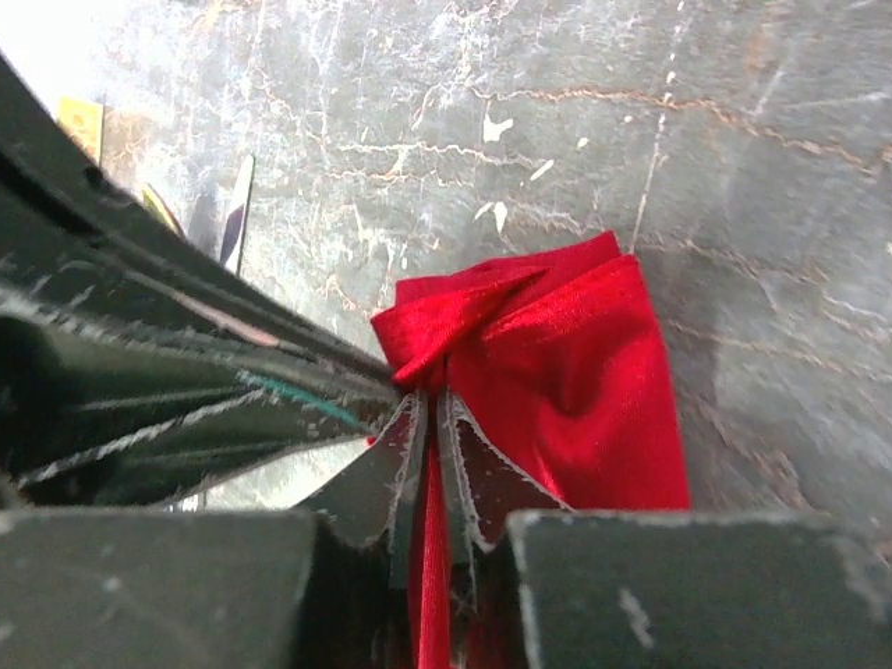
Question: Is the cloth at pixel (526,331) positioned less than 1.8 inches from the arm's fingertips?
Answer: yes

